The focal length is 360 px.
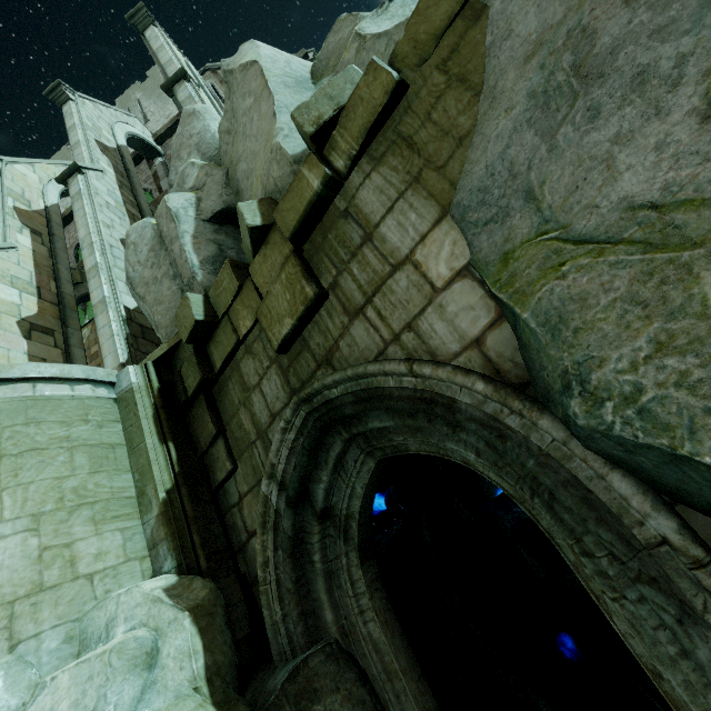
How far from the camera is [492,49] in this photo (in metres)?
2.75

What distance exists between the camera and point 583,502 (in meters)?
2.26

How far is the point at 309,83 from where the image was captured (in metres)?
5.56

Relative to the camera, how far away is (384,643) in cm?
398

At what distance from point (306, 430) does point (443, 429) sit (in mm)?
1617

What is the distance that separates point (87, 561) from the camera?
3.83m

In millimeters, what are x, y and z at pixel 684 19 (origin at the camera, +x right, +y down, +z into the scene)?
(1650, -1684, 1781)

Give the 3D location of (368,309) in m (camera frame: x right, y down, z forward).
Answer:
(0.12, -0.45, 3.45)

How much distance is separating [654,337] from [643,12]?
1797 mm

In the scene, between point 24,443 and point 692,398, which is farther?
point 24,443

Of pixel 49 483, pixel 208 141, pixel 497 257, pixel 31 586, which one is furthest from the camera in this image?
pixel 208 141

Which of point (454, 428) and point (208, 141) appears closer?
point (454, 428)

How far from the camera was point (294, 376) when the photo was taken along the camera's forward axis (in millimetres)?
4133

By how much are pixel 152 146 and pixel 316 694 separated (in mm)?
24803

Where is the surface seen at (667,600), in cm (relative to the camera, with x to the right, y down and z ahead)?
(174, 137, 199)

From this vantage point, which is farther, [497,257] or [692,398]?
[497,257]

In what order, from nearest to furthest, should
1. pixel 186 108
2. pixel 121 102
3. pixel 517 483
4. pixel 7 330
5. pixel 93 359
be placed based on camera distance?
pixel 517 483 → pixel 186 108 → pixel 7 330 → pixel 93 359 → pixel 121 102

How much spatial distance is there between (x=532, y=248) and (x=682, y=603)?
7.27ft

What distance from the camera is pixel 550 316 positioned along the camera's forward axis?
2.12m

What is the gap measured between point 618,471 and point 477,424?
898mm

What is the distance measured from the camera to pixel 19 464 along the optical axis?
402 cm

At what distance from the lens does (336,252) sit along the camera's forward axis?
376cm

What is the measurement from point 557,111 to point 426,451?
9.85ft
